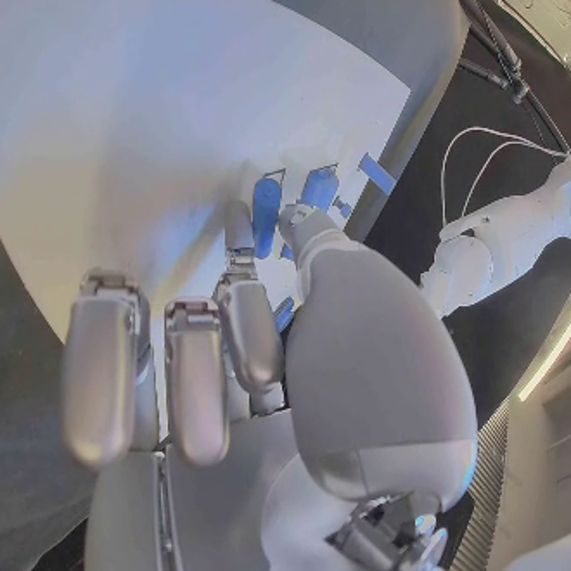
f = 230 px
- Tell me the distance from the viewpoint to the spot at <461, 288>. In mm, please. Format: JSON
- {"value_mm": 287}
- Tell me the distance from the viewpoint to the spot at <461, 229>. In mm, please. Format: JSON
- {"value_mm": 320}
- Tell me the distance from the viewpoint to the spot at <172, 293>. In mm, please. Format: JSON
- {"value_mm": 131}
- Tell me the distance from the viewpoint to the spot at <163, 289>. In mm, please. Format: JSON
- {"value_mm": 122}
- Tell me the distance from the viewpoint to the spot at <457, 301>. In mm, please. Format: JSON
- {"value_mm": 295}
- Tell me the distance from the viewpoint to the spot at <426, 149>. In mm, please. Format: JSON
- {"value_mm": 587}
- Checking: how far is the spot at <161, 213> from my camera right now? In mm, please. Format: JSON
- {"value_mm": 93}
